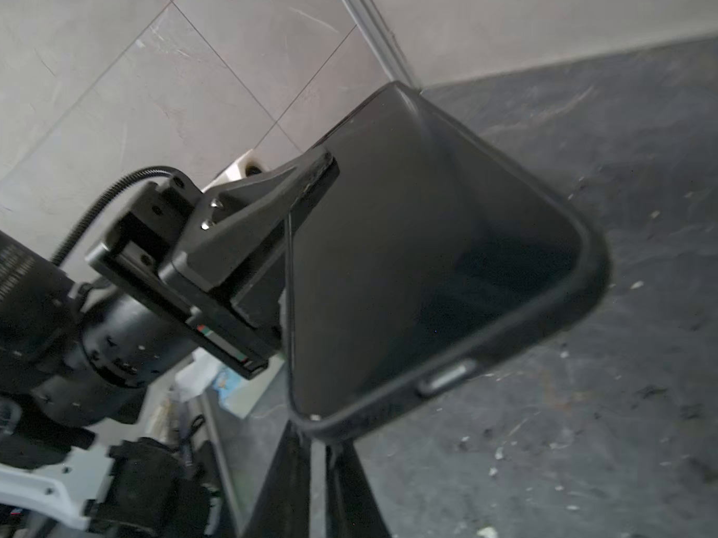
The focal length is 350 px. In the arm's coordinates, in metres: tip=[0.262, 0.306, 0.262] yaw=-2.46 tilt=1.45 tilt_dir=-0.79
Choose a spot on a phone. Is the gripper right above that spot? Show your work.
Phone: at (391, 278)
Where the gripper would land: below the picture
Offset right in the picture ~ 0.037 m
Offset up in the picture ~ 0.016 m
Picture right, in the arm's axes = (cos(yaw), sin(yaw)) = (cos(-2.46), sin(-2.46)) = (-0.777, -0.630)
Picture up, in the arm's axes = (-sin(yaw), cos(yaw)) = (0.630, -0.777)
Move = offset right * picture right + offset up * picture up = 0.037 * (-0.777, -0.630) + 0.016 * (0.630, -0.777) = (-0.019, -0.036) m
Goal = tip + move = (0.262, 0.306) + (-0.019, -0.036) = (0.243, 0.270) m
Length of the move = sqrt((-0.019)**2 + (-0.036)**2) = 0.041 m
Lined up (within 0.02 m)? 0.041 >= 0.02, so no
